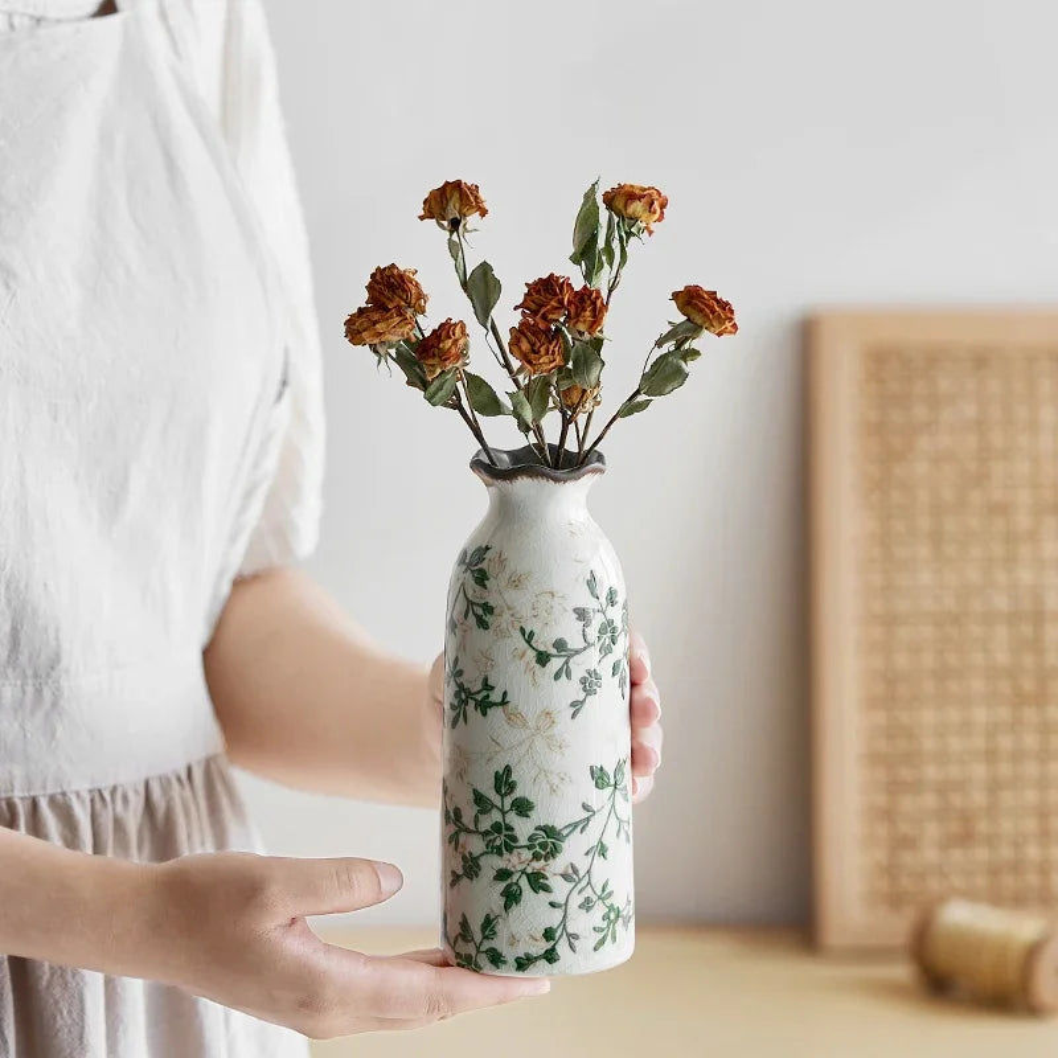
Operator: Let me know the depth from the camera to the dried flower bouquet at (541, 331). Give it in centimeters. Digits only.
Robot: 77.8
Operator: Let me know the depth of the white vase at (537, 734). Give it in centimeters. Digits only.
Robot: 82.0
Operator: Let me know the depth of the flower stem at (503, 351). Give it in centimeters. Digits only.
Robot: 80.0
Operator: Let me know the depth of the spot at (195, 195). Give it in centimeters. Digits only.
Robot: 98.4
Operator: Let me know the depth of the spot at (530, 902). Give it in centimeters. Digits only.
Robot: 82.3
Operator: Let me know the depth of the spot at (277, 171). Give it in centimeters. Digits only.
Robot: 112.0
